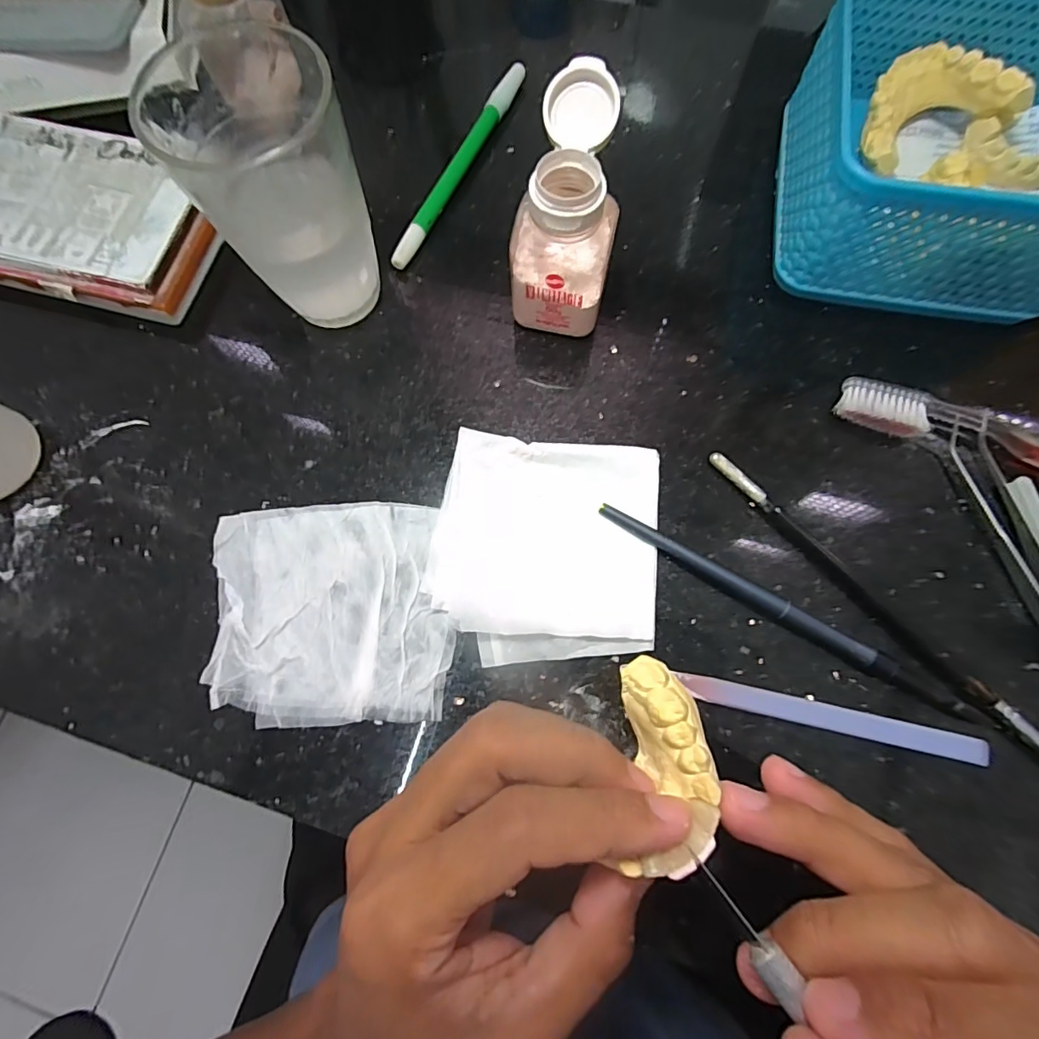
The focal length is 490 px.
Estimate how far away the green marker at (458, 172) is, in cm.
26.8
